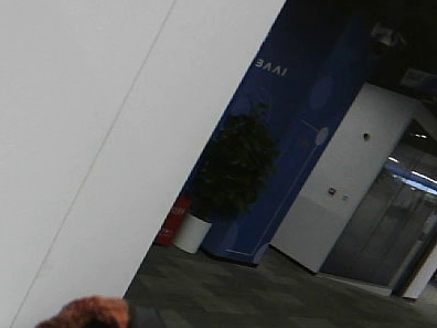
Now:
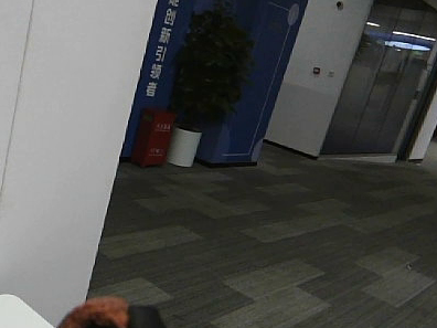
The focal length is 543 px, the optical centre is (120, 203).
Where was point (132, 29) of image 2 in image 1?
[192, 139]
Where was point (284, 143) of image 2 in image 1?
[287, 252]
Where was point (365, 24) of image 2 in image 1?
[387, 159]
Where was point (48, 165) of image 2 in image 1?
[91, 239]
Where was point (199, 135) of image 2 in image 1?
[209, 225]
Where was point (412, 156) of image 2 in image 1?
[406, 294]
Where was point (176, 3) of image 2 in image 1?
hidden
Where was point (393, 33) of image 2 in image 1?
[412, 173]
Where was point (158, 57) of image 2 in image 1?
hidden
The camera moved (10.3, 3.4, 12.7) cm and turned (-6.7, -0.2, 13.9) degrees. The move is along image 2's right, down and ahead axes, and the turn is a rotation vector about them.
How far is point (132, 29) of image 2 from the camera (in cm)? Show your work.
Same point in image 1: (192, 139)
Lens distortion: small
Corrected for the turn = (192, 139) rotated by (6.7, 0.2, -13.9) degrees = (170, 58)
Disparity in x = 170 − 132 = 38 px
Pixels from centre = 170 − 120 = 50 px
Depth = (focal length × move right − pixels from centre × move ahead) ÷ disparity = (543 × 10.3 − 50 × 12.7) ÷ 38 = (5592.9 − 635) ÷ 38 = 4957.9 ÷ 38 = 130.5 cm
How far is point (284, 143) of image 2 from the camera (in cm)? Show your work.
Same point in image 1: (287, 252)
Lens distortion: small
Corrected for the turn = (287, 252) rotated by (6.7, 0.2, -13.9) degrees = (288, 147)
Disparity in x = 288 − 284 = 4 px, too small to triangulate
Depth ≈ 782.9 cm
